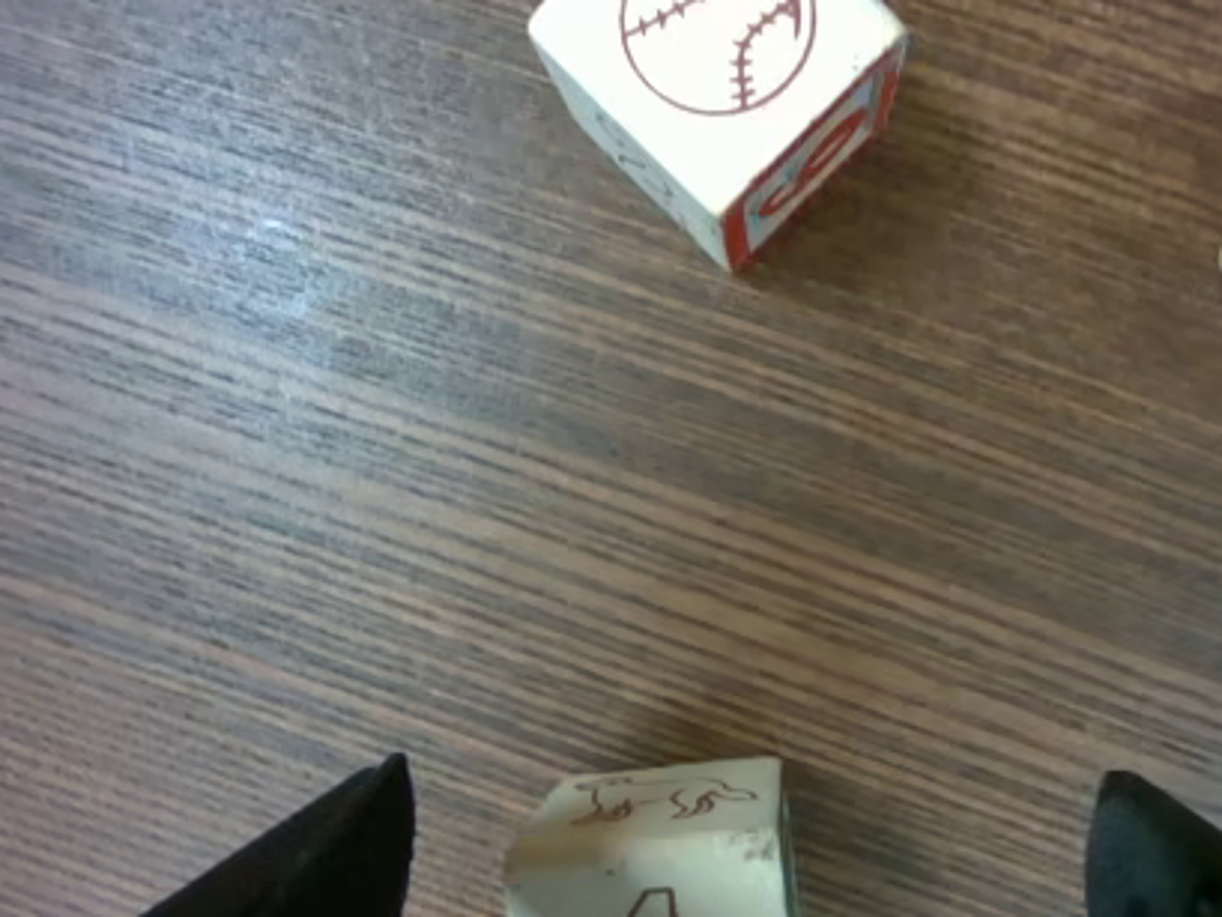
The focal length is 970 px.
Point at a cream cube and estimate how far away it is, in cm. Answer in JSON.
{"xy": [649, 858], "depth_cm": 10.1}
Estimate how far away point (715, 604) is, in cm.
13.4
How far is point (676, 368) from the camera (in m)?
0.135
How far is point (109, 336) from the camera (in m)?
0.138
